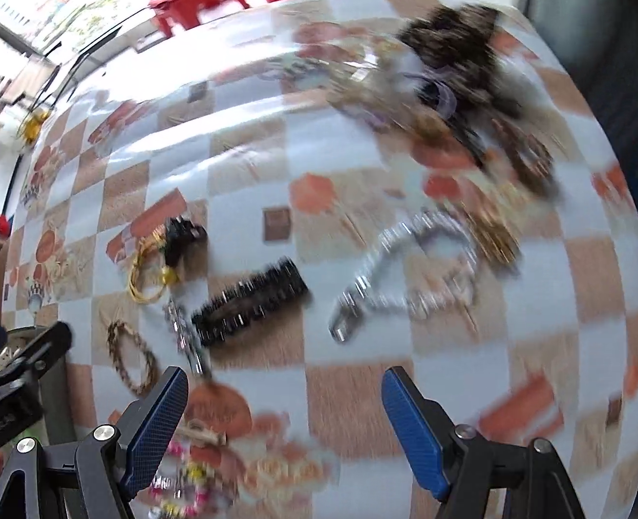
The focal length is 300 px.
Question: How far does the camera sit from the point at 195,227?
1. 206 mm 2. 111 mm 3. 381 mm 4. 706 mm
Answer: 1

Question: Out of the point at 357,96 and the black comb clip at pixel 253,302, which is closer in?
1. the point at 357,96 2. the black comb clip at pixel 253,302
Answer: 2

Question: 450 mm — is the point at 302,269 closer than that to the camera?
1. No 2. Yes
Answer: 2

Question: Where along the depth axis is the point at 452,302, counting from the camera?
1. 543 mm 2. 172 mm 3. 305 mm 4. 966 mm
Answer: 2

Question: Calculate the distance from the point at 322,498 to the black comb clip at pixel 253,302.
1. 140 mm 2. 66 mm 3. 296 mm
Answer: 1

Question: What's the distance to the point at 138,106 from the camera position?
1. 122 mm 2. 266 mm
Answer: 2

Question: What's the distance from my viewpoint to the point at 322,498?
1. 150 mm 2. 99 mm 3. 228 mm
Answer: 1

